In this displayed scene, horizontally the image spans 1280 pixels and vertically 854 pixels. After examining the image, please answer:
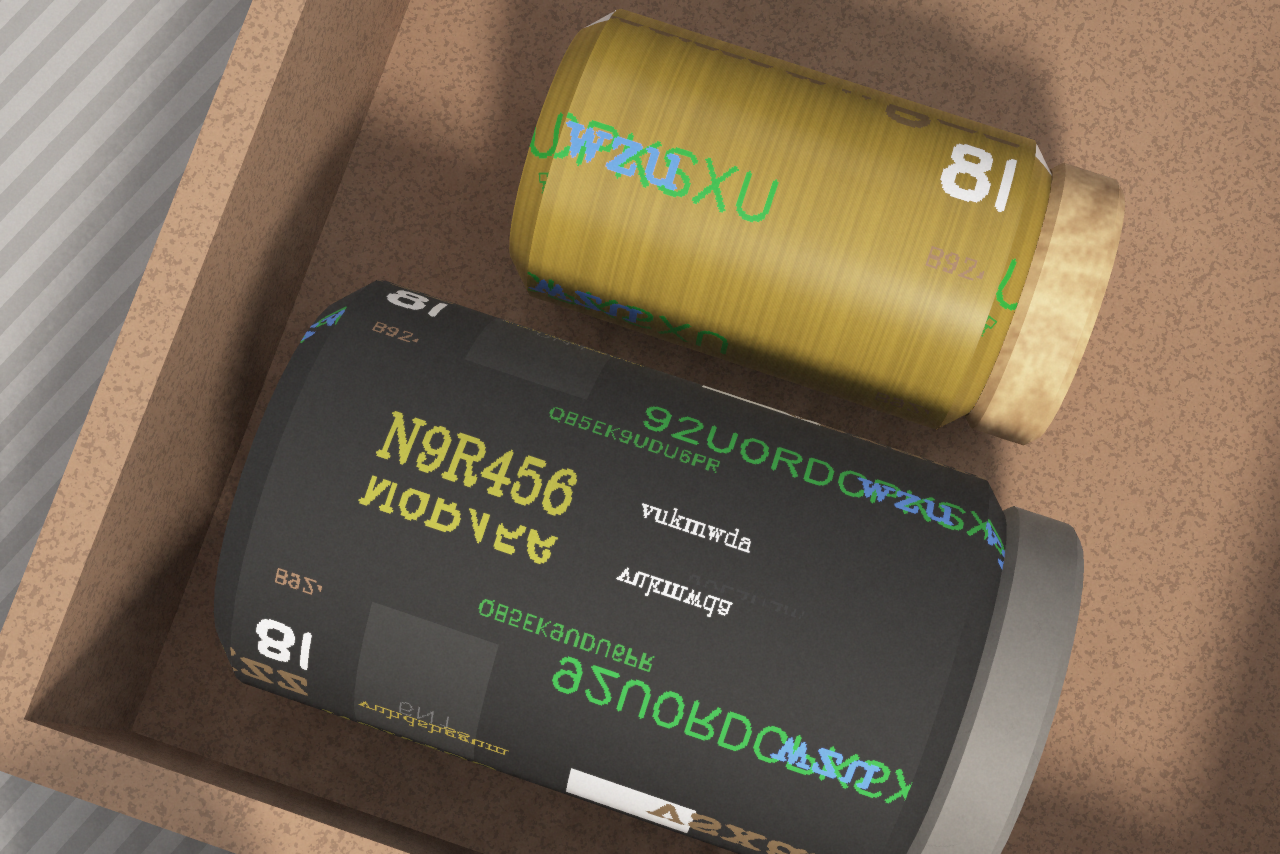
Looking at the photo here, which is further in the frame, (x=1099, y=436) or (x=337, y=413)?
(x=1099, y=436)

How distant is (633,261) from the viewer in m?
0.373

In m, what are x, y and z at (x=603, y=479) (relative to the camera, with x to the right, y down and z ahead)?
(-0.006, 0.009, 0.335)

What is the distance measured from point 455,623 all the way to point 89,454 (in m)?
0.074

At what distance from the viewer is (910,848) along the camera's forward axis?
34.3cm

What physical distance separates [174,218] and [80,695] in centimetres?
9.3

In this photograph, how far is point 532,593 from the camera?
0.331 meters

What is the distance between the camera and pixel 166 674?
1.343 ft

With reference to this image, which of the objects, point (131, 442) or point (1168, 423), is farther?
point (1168, 423)

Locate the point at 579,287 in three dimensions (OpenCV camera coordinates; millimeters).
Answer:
(-12, -28, 383)

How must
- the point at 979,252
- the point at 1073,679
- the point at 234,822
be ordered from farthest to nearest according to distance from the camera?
the point at 1073,679 > the point at 979,252 > the point at 234,822

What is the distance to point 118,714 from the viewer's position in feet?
1.292

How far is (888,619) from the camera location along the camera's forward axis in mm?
329

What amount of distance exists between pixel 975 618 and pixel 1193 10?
0.180 m

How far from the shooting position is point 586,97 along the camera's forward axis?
0.368 meters

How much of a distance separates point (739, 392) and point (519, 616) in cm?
10.7

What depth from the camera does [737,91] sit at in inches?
14.63

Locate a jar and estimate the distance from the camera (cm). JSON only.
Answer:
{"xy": [643, 588], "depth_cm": 33.0}
